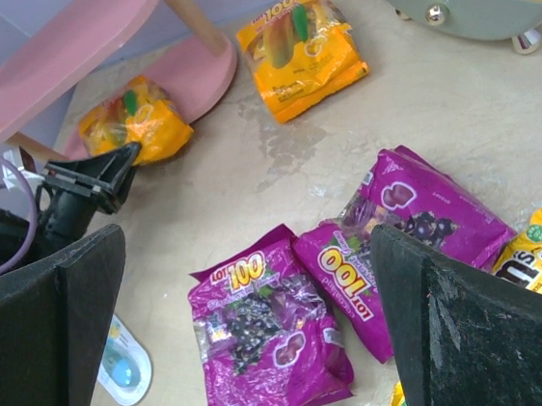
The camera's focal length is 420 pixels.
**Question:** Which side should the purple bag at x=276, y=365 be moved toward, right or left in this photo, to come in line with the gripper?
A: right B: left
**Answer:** B

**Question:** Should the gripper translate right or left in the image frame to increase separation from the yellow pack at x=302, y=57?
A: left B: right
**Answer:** A

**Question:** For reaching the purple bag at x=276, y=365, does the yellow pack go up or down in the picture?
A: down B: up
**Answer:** A

